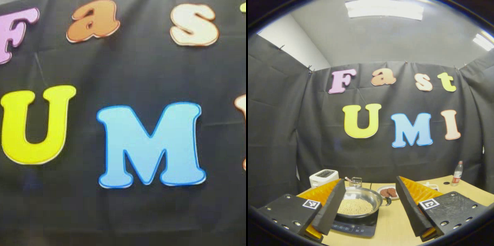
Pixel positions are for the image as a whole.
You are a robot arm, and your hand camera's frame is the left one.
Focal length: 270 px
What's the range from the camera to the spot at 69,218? Around 89.6 cm.
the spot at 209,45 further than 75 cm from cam Yes.
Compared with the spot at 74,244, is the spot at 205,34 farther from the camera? Yes.
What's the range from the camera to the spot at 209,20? Around 102.0 cm.
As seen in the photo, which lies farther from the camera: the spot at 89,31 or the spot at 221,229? The spot at 89,31.
